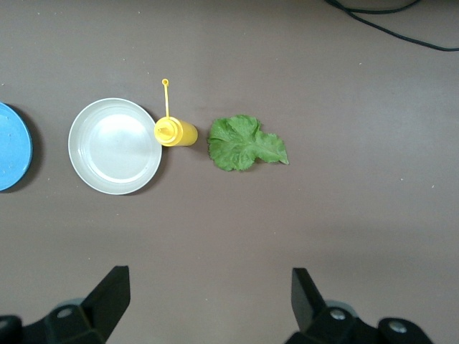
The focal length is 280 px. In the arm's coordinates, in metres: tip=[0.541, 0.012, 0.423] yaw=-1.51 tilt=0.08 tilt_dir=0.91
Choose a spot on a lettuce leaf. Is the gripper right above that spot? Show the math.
Lettuce leaf: pixel (237, 140)
Where the gripper would land: (237, 189)
Offset right in the picture ≈ 0.001 m
Offset up in the picture ≈ 0.103 m
Picture right, in the arm's axes = (cos(yaw), sin(yaw)) = (cos(-1.51), sin(-1.51)) = (0.061, -0.998)
Picture up, in the arm's axes = (-sin(yaw), cos(yaw)) = (0.998, 0.061)
Move = offset right × picture right + offset up × picture up = 0.001 × (0.061, -0.998) + 0.103 × (0.998, 0.061) = (0.103, 0.005) m
New position = tip + move = (0.541, 0.012) + (0.103, 0.005) = (0.644, 0.017) m
Distance to move = √(0.103² + 0.005²) = 0.103 m
Lined up (within 0.02 m)? 0.103 ≥ 0.02, so no
